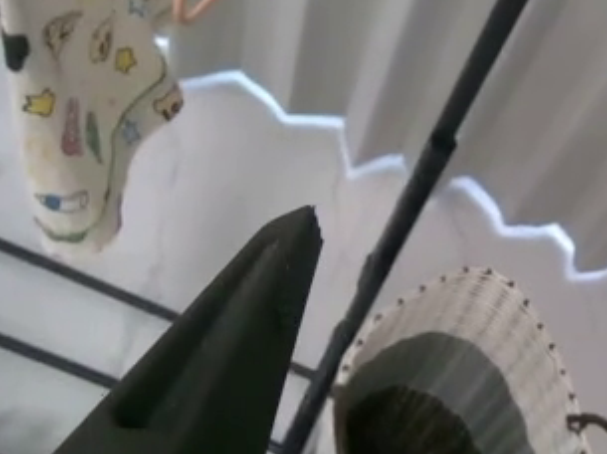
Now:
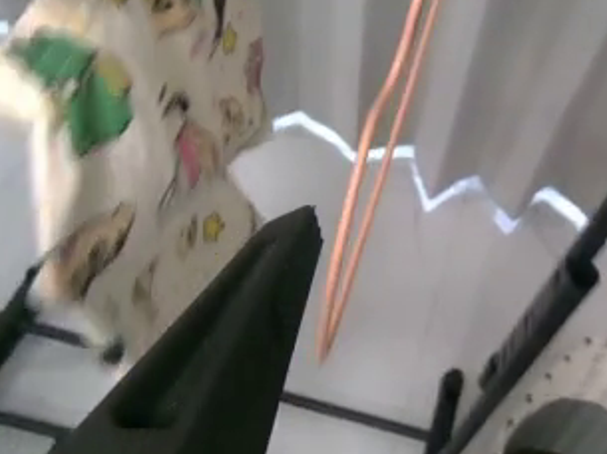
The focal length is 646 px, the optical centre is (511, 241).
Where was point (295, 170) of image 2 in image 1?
[230, 125]
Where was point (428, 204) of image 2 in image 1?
[351, 173]
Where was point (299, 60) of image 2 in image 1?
[246, 18]
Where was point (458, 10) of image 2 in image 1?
out of view
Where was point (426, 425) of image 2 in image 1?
[314, 365]
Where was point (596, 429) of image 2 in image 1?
[470, 371]
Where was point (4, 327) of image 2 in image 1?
out of view
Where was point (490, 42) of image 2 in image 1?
[423, 18]
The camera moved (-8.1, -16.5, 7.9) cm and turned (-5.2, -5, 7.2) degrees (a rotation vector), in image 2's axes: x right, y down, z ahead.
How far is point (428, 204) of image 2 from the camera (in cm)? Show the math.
Match in image 1: (351, 173)
Lens distortion: small
Corrected for the turn = (351, 173) rotated by (5.2, 5, -7.2) degrees = (397, 132)
Shift in y = 132 - 204 = -72 px
Pixels from centre = 132 - 241 = -109 px
Depth = (focal length * move down - pixels from centre * move ahead) / shift = (646 * (-16.5) - (-109) * 7.9) / (-72) = (-10659 - (-861.1)) / (-72) = -9797.9 / (-72) = 136.1 cm
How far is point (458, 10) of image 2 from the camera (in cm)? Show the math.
Match in image 1: out of view, so can't triangulate
Estimated depth: about 103.9 cm
